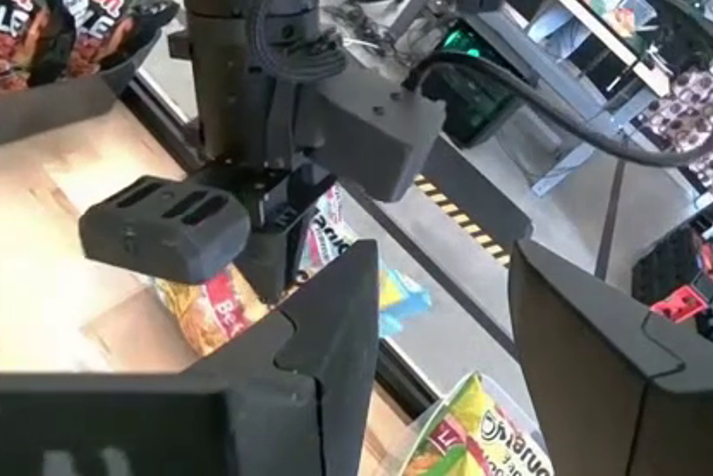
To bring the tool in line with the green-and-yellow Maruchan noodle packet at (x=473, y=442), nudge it right.
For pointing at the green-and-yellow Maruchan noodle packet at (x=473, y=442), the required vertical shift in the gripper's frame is down.
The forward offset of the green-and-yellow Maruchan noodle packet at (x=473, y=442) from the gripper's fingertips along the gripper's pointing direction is 7.2 in.
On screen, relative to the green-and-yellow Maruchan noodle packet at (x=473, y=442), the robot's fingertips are higher.
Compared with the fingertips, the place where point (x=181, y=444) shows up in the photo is lower.
